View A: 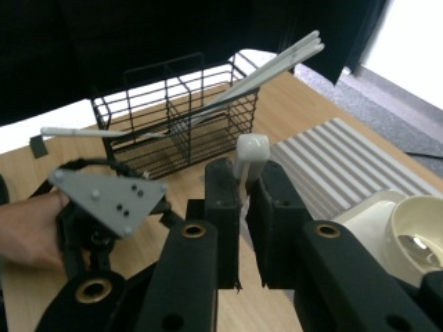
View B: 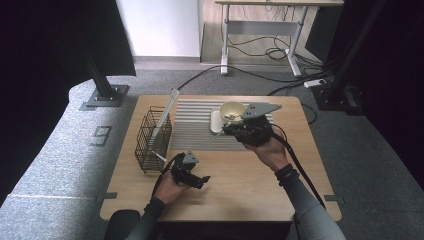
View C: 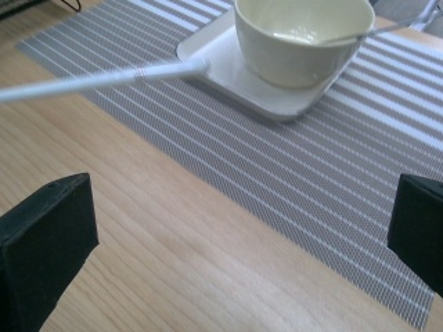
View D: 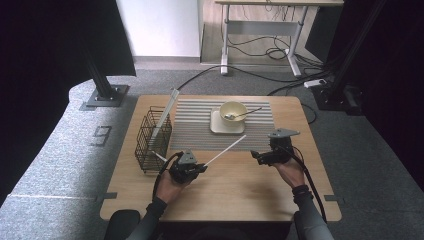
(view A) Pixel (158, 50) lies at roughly 1290 millimeters from the camera.
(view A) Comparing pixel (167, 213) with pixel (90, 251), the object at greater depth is pixel (167, 213).
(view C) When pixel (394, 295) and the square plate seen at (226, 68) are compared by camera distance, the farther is the square plate seen at (226, 68).
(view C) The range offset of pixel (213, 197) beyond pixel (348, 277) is 30 millimeters.
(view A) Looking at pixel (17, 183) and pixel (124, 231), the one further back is pixel (17, 183).
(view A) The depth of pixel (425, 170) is 486 millimeters.
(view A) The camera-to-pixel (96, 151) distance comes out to 476 millimeters.
